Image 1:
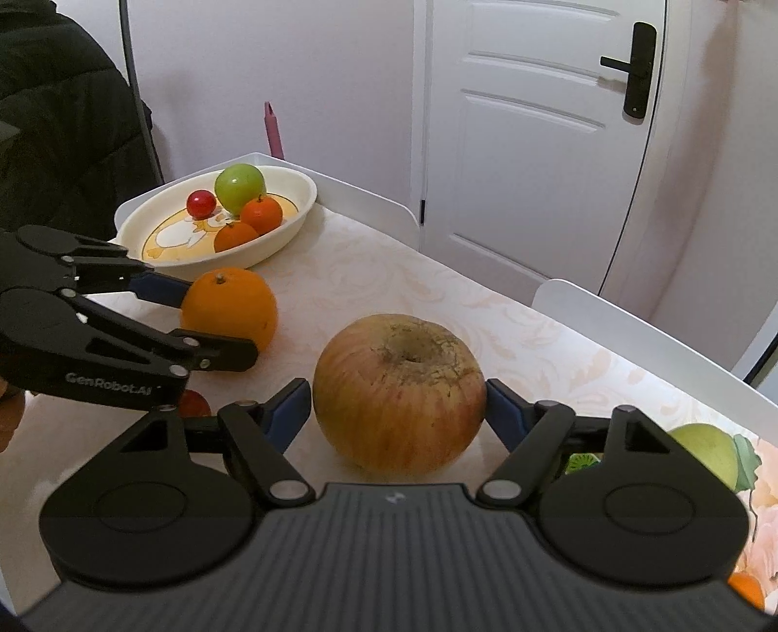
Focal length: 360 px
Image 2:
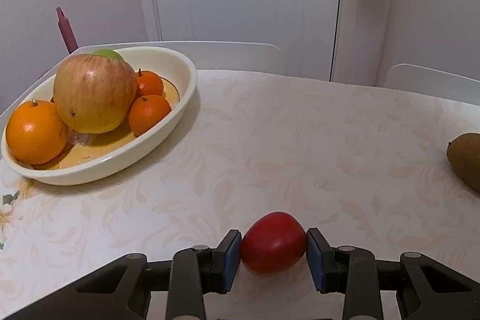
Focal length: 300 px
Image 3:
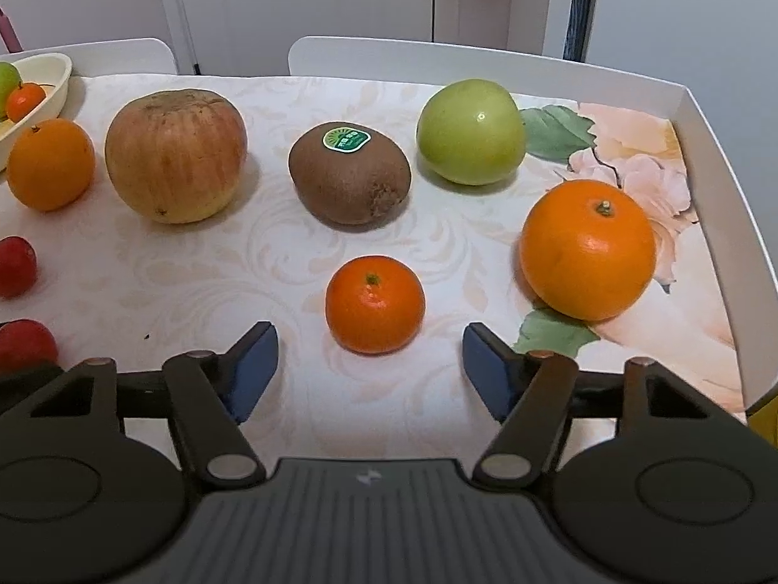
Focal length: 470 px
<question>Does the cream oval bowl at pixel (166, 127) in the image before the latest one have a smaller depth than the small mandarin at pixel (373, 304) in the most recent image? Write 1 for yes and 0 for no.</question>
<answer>0</answer>
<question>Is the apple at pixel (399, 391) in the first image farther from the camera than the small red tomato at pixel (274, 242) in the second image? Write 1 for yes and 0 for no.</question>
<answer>0</answer>
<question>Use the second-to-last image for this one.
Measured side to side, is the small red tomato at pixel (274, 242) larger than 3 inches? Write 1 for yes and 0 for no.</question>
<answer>0</answer>
